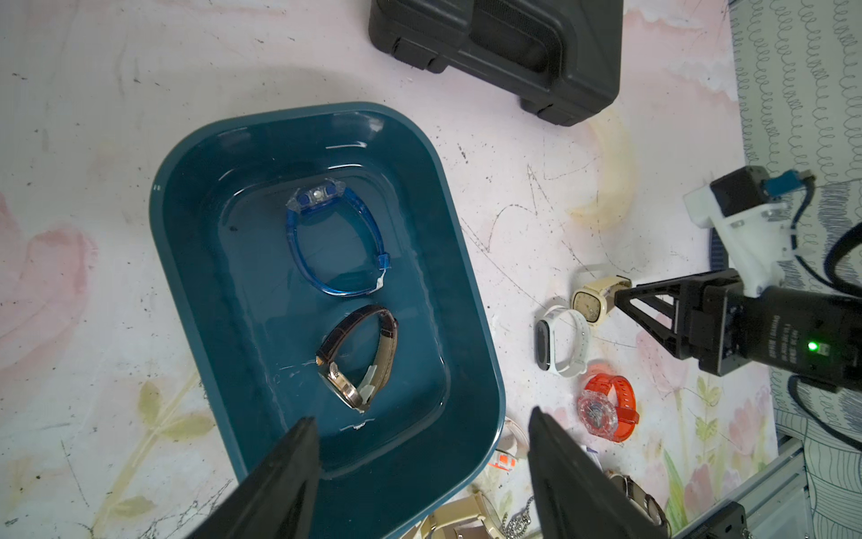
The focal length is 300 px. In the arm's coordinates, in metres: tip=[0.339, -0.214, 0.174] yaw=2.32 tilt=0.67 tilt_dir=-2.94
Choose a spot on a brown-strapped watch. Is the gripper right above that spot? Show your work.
Brown-strapped watch: at (342, 385)
Where the gripper would land: (349, 349)
Gap right in the picture ≈ -0.009 m
Gap up in the picture ≈ -0.018 m
Picture right, in the arm's axes = (cos(yaw), sin(yaw)) = (cos(2.32), sin(2.32)) = (-0.681, 0.732)
Picture up, in the arm's axes = (-sin(yaw), cos(yaw)) = (-0.732, -0.681)
Move = gap right × picture right + gap up × picture up = -0.009 × (-0.681, 0.732) + (-0.018) × (-0.732, -0.681) = (0.019, 0.006) m
Target = tip + move = (0.339, -0.214) + (0.019, 0.006) = (0.358, -0.208) m
Length of the move = √(0.019² + 0.006²) = 0.01992 m
Lined up (within 0.02 m)? 0.01992 < 0.02, so yes
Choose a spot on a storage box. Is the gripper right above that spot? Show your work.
Storage box: at (195, 261)
Where the gripper would land: (349, 349)
Gap right in the picture ≈ -0.092 m
Gap up in the picture ≈ 0.058 m
Picture right, in the arm's axes = (cos(yaw), sin(yaw)) = (cos(2.32), sin(2.32)) = (-0.681, 0.732)
Picture up, in the arm's axes = (-sin(yaw), cos(yaw)) = (-0.732, -0.681)
Move = gap right × picture right + gap up × picture up = -0.092 × (-0.681, 0.732) + 0.058 × (-0.732, -0.681) = (0.020, -0.107) m
Target = tip + move = (0.339, -0.214) + (0.020, -0.107) = (0.359, -0.321) m
Length of the move = √(0.020² + (-0.107)²) = 0.109 m
Lined up (within 0.02 m)? 0.109 ≥ 0.02, so no
